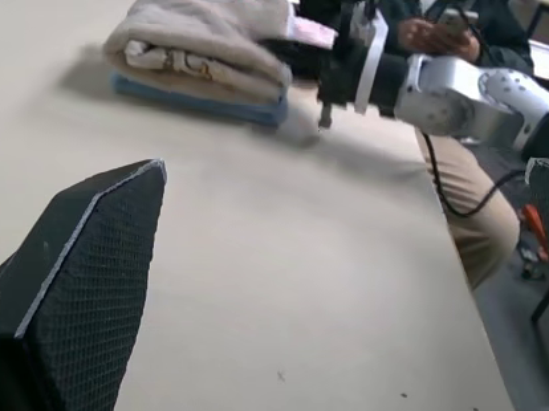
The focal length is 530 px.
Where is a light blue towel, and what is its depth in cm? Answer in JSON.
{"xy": [267, 116], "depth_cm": 48.0}
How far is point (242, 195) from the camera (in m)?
0.361
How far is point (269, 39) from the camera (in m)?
0.482
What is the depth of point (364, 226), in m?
0.369
